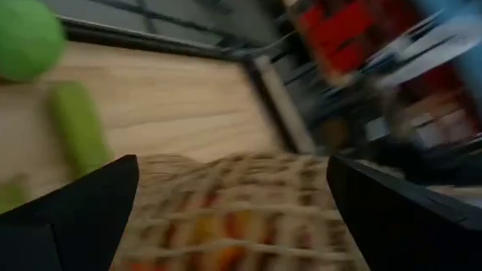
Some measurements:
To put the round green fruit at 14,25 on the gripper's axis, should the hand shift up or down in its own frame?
To aim directly at the round green fruit at 14,25, the end effector must shift, in its own frame, up.
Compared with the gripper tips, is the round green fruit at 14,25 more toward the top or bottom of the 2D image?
The round green fruit at 14,25 is closer to the top edge than the gripper tips.
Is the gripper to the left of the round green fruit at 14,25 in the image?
no
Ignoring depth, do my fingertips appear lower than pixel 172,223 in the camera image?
No.
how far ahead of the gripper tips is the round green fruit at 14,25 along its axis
Counting only the direction the gripper points, the round green fruit at 14,25 is ahead of the jaw tips by 15.8 cm.
